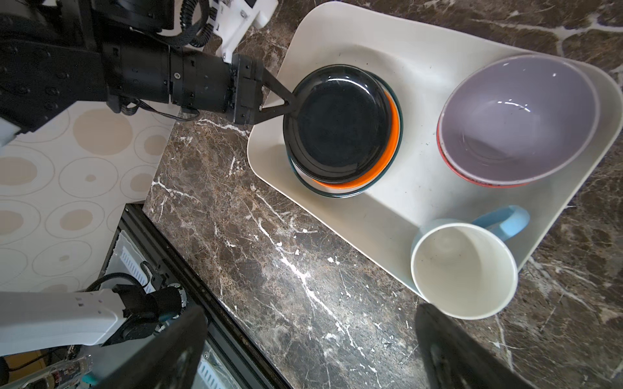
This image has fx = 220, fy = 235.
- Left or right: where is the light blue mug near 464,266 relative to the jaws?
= right
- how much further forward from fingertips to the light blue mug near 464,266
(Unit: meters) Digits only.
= 0.142
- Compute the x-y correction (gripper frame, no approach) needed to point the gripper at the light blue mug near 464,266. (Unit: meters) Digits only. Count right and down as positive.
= (0.195, 0.114)
